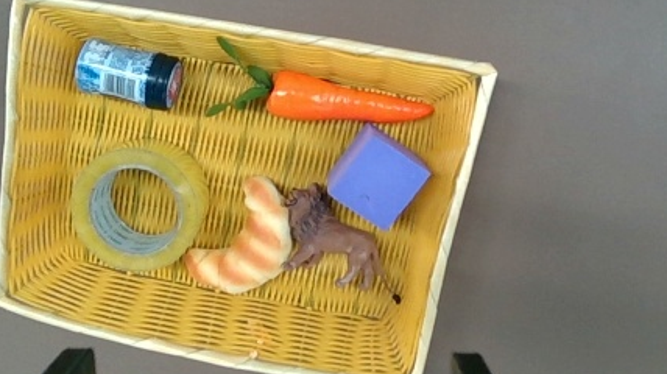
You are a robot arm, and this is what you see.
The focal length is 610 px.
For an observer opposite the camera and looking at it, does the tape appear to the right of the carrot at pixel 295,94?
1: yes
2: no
1
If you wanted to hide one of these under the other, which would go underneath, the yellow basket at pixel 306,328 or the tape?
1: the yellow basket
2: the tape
2
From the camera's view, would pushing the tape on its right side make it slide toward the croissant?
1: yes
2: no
2
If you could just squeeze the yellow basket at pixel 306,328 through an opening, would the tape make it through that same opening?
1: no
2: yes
2
